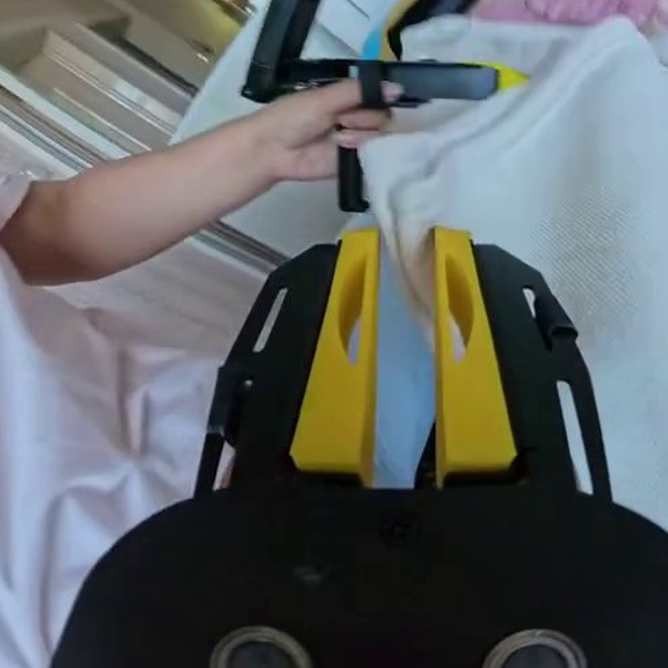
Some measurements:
Tell me the distance between the camera and pixel (349,445). Report lengths in m. Number only. 0.069
What's the straight distance from pixel (499,291) over to pixel (494,436) (m)? Number only. 0.039
What's the additional depth of pixel (319,227) compared with pixel (471,384) (m)? Number only. 1.569
At what distance from the camera does pixel (494,436) appear (m)? Number only. 0.066
